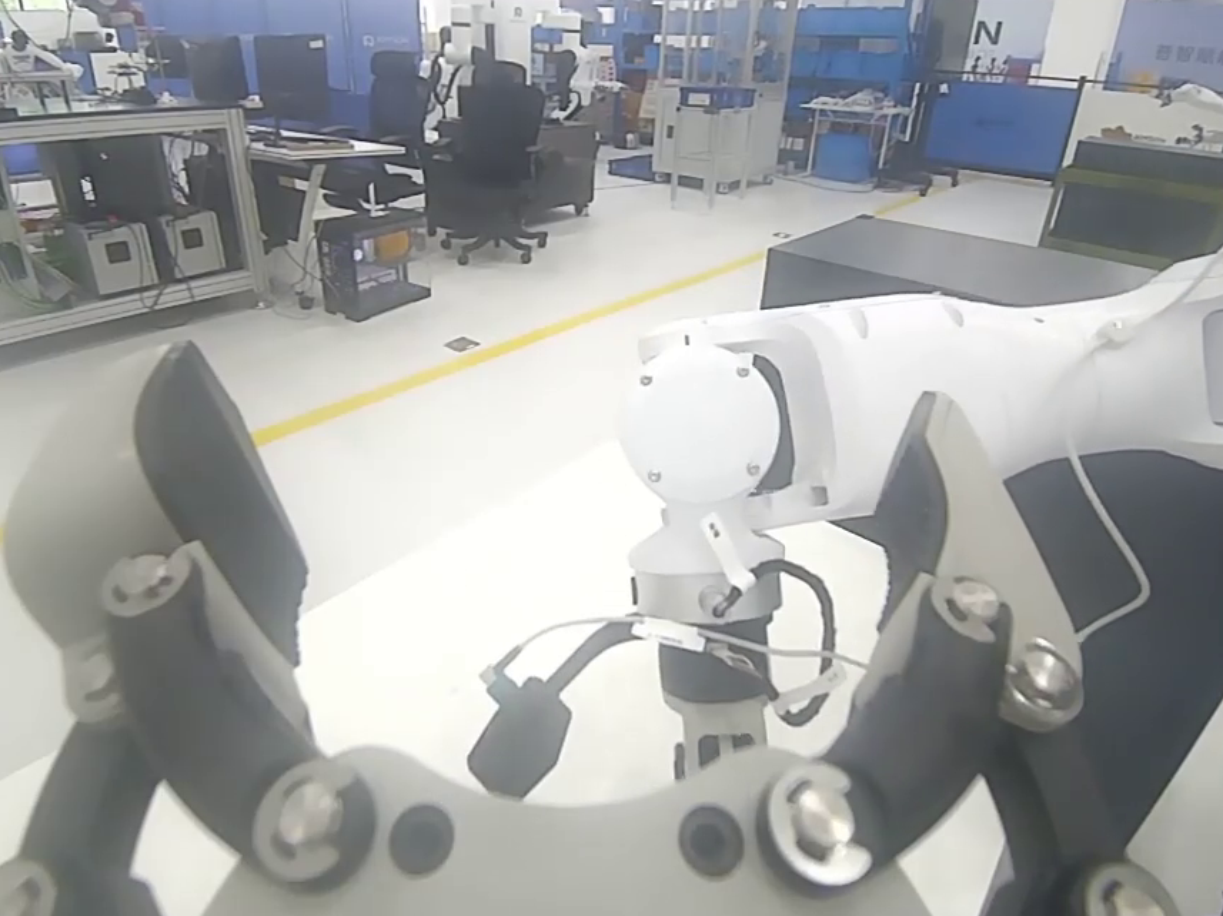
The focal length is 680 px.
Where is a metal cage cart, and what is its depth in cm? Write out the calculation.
Position in the image: (725, 36)
Endpoints: (657, 73), (785, 87)
Apparent size = √((785 - 657)² + (87 - 73)²) = 129 px
Real size ≈ 109.1 cm
Depth = focal length × real size / apparent size = 680 × 109.1 / 129 = 575.1 cm
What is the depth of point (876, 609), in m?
0.707
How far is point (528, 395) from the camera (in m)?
2.544
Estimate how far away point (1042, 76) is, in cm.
575.7
